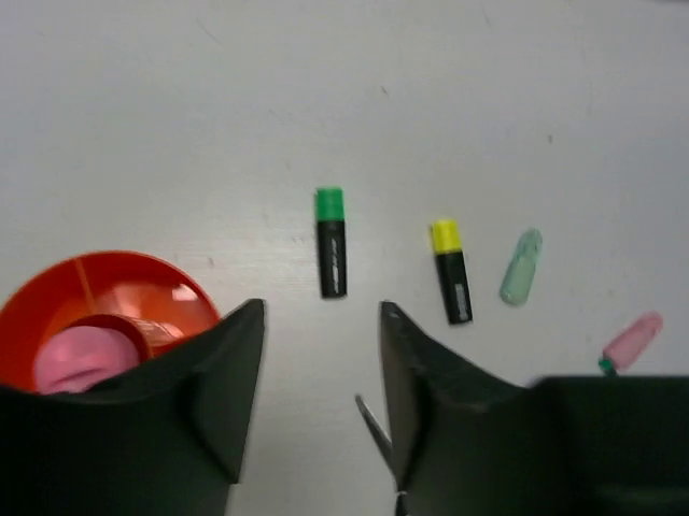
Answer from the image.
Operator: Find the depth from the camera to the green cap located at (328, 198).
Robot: ~40.5 centimetres
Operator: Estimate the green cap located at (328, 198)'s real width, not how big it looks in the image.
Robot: ~2.5 centimetres
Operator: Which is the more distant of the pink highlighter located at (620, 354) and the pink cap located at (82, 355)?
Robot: the pink highlighter
